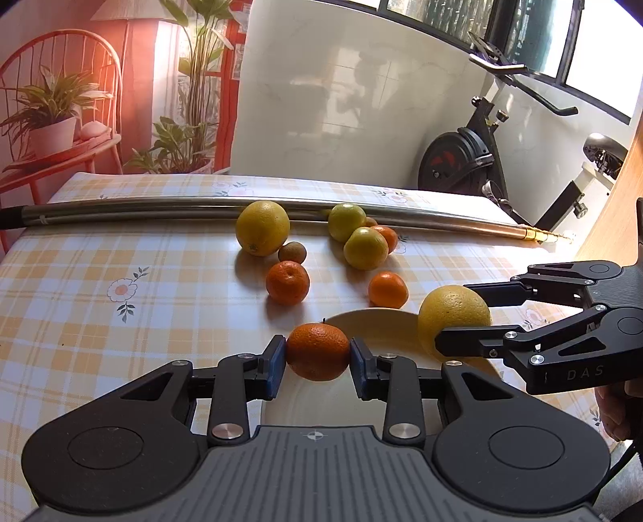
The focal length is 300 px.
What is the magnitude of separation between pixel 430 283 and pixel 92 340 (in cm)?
35.2

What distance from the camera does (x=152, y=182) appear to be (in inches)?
16.06

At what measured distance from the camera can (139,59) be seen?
57.8 cm

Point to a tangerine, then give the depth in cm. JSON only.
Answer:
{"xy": [318, 351], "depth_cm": 14.2}

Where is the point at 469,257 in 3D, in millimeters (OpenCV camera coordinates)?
(224, -20, 401)

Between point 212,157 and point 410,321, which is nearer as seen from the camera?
point 410,321

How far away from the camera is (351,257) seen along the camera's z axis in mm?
314

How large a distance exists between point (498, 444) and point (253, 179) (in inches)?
19.03

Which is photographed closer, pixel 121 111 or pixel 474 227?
pixel 474 227

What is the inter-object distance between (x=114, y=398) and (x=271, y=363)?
0.062m

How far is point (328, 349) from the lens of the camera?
0.466 ft

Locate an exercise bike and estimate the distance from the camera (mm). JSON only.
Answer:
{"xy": [462, 164], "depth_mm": 1169}

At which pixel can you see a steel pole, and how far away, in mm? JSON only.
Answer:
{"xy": [161, 209], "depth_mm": 320}

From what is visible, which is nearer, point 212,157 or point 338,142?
point 212,157

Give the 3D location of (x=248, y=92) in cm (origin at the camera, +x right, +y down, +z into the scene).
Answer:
(-30.1, -79.6, 114.2)

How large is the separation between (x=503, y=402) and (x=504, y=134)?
160.1 cm

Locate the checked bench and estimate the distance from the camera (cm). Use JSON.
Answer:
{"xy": [80, 281], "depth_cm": 23.3}

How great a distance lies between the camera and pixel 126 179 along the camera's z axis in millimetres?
407

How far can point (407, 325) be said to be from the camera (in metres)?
0.249

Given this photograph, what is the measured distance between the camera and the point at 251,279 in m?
0.287

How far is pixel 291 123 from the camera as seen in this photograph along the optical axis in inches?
51.30
